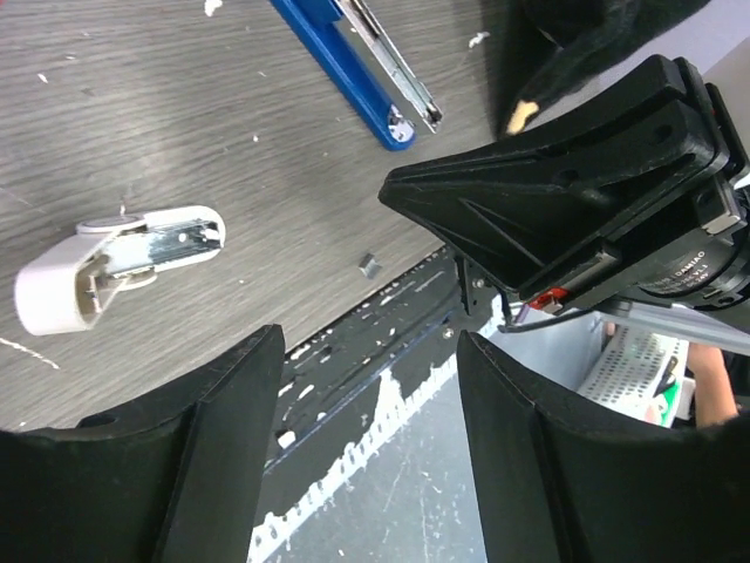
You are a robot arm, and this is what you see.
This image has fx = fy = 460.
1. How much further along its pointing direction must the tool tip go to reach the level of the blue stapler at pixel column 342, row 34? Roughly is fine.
18 centimetres along the approach axis.
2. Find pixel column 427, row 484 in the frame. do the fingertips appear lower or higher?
The fingertips are higher in the frame.
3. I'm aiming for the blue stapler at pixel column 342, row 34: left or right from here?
Left, that's it.
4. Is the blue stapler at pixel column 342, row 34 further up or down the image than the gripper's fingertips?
The blue stapler at pixel column 342, row 34 is further up in the image.
